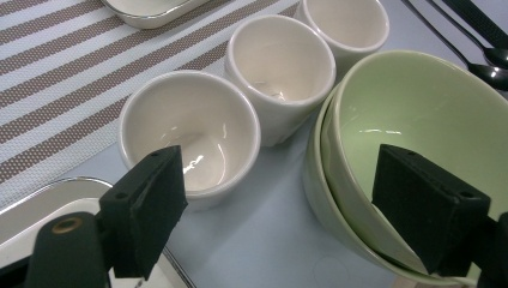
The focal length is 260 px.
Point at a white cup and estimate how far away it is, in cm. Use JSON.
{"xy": [279, 69], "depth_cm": 19.0}
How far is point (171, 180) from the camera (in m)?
0.086
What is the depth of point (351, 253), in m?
0.184
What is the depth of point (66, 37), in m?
0.193
